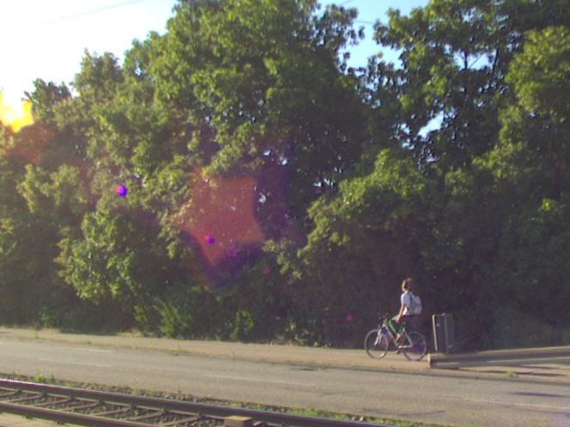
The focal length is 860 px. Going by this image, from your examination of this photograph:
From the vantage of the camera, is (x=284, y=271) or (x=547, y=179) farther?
(x=284, y=271)

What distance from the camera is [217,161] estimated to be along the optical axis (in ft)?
95.9

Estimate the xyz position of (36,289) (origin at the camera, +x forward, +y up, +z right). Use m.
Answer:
(38.19, -3.33, -11.06)

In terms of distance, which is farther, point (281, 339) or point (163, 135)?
point (163, 135)

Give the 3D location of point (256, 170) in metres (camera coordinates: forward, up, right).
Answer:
(28.36, 1.34, -0.93)

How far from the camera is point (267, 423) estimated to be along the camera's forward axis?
1063cm

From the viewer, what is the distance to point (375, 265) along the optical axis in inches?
924

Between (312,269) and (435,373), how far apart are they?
5345 millimetres

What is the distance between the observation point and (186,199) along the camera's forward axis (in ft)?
94.1

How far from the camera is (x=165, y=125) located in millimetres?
32616

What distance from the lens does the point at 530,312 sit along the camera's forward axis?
21.2 meters

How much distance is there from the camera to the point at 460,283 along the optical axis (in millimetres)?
23734

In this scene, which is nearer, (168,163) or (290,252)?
(290,252)

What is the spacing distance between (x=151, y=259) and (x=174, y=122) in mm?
4999

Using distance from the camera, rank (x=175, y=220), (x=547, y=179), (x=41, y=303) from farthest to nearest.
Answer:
(x=41, y=303), (x=175, y=220), (x=547, y=179)

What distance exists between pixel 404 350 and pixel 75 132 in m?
25.6

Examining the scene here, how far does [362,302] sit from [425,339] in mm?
5033

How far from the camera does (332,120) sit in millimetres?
28365

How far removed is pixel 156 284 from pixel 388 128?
36.3 feet

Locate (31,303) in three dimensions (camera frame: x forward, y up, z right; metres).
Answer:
(38.43, -3.95, -11.36)

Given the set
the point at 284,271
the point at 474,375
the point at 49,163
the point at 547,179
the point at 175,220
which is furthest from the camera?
the point at 49,163

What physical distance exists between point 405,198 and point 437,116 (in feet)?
10.7

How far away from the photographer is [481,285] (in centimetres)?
2187
